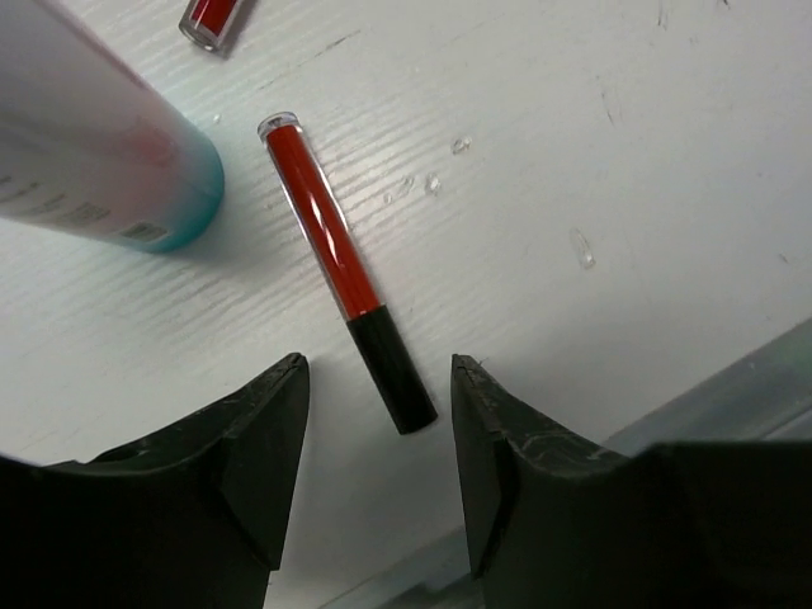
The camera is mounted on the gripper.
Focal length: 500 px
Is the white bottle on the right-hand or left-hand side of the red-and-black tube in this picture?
Left.
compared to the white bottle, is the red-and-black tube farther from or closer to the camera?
Farther.
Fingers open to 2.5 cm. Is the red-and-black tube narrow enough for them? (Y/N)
Y.
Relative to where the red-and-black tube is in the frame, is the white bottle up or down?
Up.
